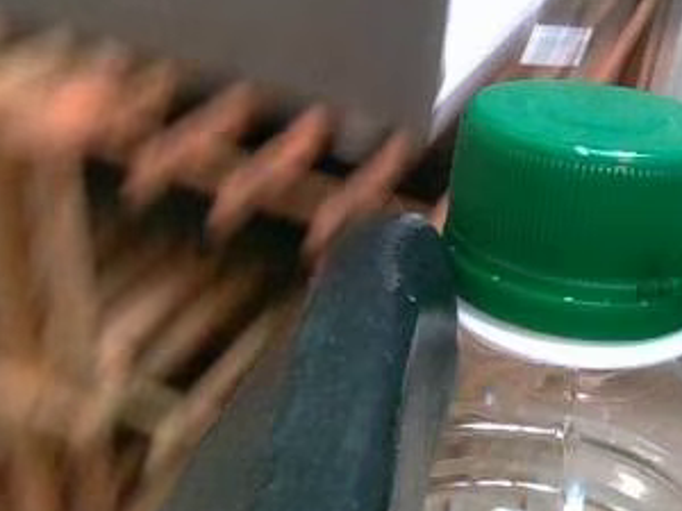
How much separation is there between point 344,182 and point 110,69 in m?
0.141

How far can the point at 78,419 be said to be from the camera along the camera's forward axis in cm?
53.9

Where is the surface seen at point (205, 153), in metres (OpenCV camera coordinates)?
(-0.059, -0.046, 0.425)

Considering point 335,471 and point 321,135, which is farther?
point 321,135

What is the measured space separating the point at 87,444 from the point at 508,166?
0.506 meters

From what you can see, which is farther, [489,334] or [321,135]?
[321,135]

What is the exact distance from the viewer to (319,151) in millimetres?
450

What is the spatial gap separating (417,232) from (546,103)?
19 millimetres

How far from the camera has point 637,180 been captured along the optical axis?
79 millimetres

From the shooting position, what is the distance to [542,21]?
60.8cm

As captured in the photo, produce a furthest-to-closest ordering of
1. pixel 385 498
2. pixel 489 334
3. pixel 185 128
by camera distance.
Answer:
pixel 185 128, pixel 489 334, pixel 385 498

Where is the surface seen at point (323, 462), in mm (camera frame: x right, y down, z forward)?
(-1, 13, 61)

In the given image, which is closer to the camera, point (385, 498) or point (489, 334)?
point (385, 498)

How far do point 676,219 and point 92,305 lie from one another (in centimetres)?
45.3

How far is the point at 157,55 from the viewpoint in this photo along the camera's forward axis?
48.5cm

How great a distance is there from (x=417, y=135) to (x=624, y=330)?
14.67 inches

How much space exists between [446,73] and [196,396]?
23.0 cm

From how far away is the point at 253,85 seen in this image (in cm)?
47.0

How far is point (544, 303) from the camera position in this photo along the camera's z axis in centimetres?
8.6

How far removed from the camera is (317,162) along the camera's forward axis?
45.2cm

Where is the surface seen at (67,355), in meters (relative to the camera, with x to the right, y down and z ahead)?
(-0.140, 0.051, 0.520)

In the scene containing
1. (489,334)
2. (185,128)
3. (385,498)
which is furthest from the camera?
(185,128)

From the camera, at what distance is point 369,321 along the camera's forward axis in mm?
73
